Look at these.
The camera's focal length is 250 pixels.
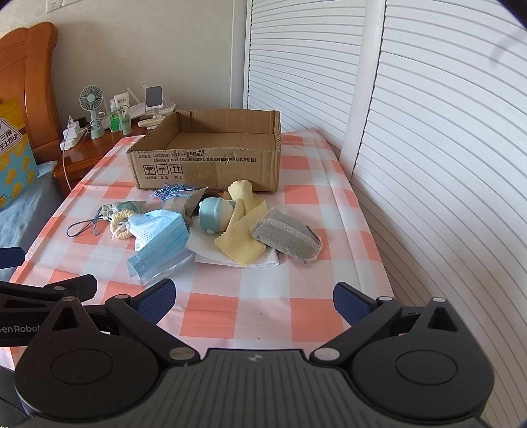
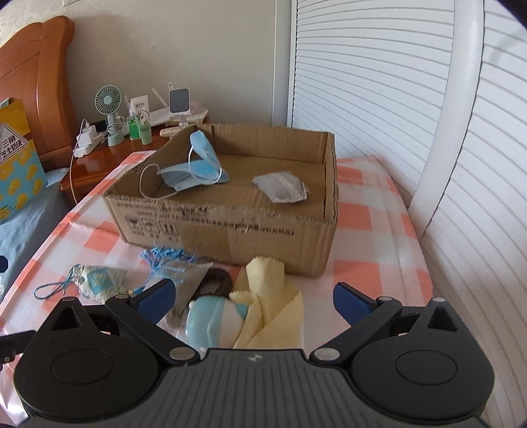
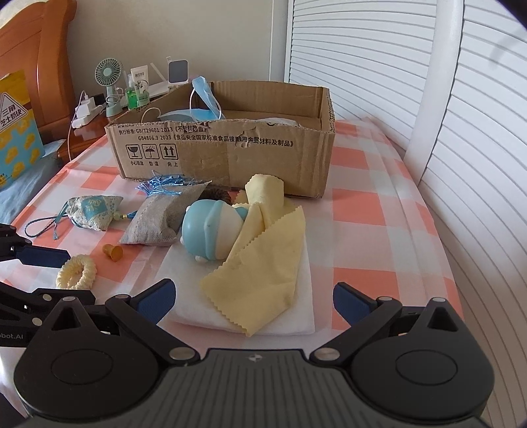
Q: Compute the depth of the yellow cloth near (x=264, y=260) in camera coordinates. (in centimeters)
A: Roughly 17.3 cm from the viewpoint.
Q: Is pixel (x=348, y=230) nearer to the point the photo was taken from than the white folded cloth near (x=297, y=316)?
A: No.
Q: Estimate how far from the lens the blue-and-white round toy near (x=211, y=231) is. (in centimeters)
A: Approximately 16.3 cm.
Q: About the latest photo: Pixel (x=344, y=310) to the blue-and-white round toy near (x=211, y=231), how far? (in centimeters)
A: 9.7 cm or so.
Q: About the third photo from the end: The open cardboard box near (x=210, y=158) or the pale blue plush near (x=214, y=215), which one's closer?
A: The nearer one is the pale blue plush.
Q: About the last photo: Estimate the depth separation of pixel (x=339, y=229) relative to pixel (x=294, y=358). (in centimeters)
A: Approximately 15.8 cm.
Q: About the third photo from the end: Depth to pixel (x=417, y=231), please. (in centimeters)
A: The depth is 36.9 cm.
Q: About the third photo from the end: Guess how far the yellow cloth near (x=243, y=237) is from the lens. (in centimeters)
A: The camera is 30.7 cm from the yellow cloth near (x=243, y=237).
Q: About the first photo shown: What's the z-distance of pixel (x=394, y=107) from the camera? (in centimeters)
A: I'd estimate 34.3 cm.
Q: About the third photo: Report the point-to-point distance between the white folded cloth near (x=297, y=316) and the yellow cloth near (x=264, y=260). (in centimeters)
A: Looks like 4.6 cm.
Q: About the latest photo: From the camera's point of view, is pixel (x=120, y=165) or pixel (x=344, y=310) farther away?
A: My answer is pixel (x=120, y=165).
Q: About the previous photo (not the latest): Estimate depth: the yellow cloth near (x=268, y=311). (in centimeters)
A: Roughly 19.3 cm from the viewpoint.
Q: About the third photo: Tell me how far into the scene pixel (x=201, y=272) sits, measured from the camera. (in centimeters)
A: Pixel (x=201, y=272) sits about 17.2 cm away.
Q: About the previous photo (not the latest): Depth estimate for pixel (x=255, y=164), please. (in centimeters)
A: 41.1 cm.
